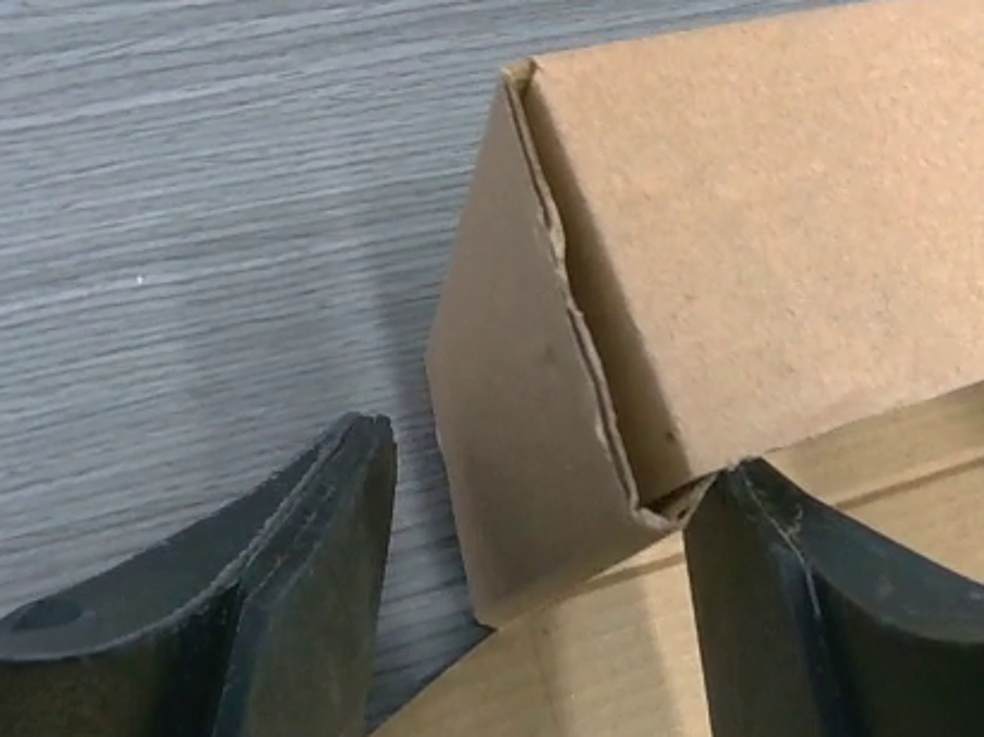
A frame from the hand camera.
Starting at the middle of the photo, does the path to the box at pixel (925, 245) head away from or towards the left border?
away from
If the hand sits mid-frame, which side of it, left or right, has less room to spare because of the box at pixel (925, 245)?
right
